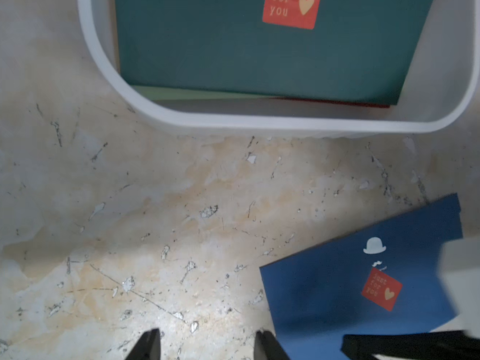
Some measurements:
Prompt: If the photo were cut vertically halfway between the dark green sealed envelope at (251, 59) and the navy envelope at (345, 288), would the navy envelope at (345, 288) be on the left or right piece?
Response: Right

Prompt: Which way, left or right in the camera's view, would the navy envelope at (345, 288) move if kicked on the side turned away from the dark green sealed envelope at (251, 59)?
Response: Left

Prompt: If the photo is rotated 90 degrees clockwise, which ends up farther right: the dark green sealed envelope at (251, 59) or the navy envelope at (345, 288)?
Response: The dark green sealed envelope

